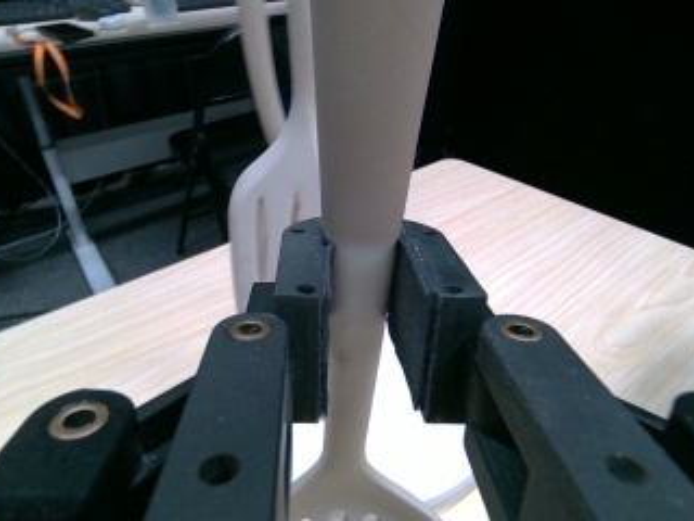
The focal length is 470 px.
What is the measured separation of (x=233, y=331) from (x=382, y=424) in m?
0.274

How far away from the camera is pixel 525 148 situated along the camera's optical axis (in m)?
1.467

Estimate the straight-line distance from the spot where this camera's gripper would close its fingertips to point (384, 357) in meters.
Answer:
0.275

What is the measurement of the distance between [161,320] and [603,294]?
1.371ft

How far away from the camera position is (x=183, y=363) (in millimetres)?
379

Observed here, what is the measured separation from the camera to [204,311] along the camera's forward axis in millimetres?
433

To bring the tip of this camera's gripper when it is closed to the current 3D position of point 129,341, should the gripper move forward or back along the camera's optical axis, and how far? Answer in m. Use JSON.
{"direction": "forward", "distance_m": 0.286}

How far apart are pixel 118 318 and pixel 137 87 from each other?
56.93 inches

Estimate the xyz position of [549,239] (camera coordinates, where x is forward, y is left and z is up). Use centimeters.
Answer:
(53.9, -22.8, 2.3)

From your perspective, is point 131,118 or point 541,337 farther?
point 131,118

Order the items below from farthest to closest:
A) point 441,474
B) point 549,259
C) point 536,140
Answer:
point 536,140
point 549,259
point 441,474

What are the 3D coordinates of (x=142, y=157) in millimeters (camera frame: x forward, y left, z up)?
(1633, 726, 364)

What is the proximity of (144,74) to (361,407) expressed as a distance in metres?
1.767

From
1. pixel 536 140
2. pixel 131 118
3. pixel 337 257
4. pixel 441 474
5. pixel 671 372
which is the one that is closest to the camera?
pixel 337 257

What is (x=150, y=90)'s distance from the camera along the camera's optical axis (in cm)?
163.3

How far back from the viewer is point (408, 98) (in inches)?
3.06

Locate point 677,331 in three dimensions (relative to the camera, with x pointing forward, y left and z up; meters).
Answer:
(0.420, -0.288, -0.062)

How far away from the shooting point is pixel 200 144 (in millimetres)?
1141

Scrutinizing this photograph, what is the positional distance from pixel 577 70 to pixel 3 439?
4.627 feet

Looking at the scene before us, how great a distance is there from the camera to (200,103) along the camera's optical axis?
41.19 inches

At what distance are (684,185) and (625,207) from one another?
0.149 metres

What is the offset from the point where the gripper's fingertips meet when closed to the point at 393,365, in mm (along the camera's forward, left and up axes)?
(257, -31, -80)

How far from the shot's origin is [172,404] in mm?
70

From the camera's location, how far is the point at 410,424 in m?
0.325

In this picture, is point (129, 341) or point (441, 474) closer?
point (441, 474)

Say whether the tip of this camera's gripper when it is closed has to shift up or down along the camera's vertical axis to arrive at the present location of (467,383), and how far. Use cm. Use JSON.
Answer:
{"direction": "down", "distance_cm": 2.0}

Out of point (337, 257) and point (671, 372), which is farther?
point (671, 372)
